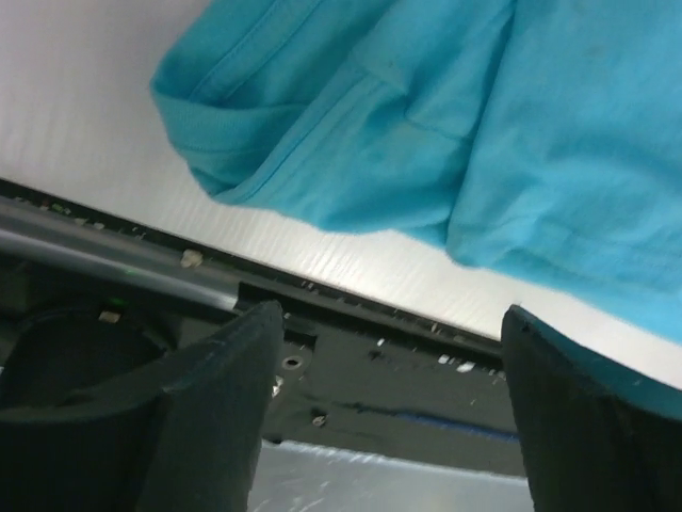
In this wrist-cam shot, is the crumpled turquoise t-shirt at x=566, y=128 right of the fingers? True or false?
true
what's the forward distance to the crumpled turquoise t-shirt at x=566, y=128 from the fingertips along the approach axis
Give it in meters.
0.063
